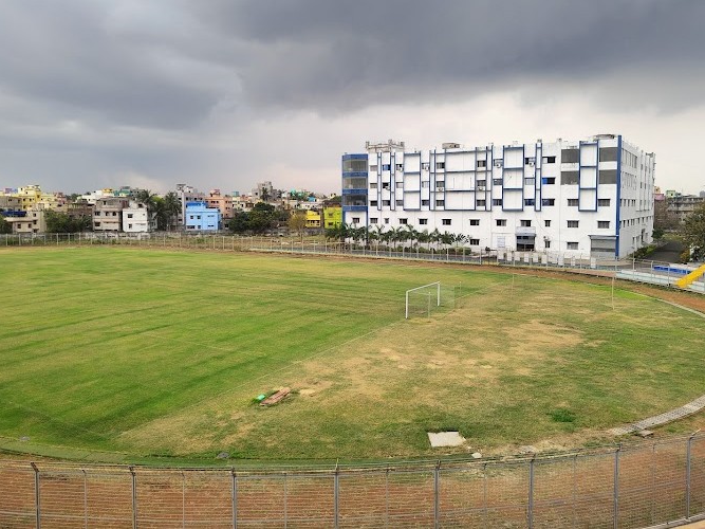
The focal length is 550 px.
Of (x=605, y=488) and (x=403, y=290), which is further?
(x=403, y=290)

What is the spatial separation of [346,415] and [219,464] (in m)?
4.69

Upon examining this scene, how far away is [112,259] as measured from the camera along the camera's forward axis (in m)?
67.6

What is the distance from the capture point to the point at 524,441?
1557 cm

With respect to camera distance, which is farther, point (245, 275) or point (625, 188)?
point (625, 188)

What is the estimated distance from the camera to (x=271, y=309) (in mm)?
34974

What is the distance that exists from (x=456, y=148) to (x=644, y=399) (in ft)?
203

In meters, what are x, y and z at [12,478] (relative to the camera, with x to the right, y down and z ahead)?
(-8.31, 5.23, 13.61)

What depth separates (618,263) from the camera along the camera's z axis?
2122 inches

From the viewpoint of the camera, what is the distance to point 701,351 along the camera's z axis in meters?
25.2

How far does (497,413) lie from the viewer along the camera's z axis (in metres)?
17.7

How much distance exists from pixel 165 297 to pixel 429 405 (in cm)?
2644

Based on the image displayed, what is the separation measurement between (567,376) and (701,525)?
10332 millimetres

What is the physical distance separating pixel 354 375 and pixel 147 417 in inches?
308

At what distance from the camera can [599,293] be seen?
4198 centimetres

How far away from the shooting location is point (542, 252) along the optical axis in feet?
224

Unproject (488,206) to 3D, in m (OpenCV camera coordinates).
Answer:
(18.39, -7.76, 74.34)

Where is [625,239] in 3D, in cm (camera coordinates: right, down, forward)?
(3372, -307, 6795)

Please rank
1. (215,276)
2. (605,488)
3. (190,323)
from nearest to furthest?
(605,488) < (190,323) < (215,276)

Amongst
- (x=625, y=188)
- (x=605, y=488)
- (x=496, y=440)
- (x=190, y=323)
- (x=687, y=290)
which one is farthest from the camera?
(x=625, y=188)

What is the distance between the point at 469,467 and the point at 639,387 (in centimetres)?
1197

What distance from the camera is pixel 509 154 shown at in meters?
71.9

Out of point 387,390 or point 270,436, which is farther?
point 387,390
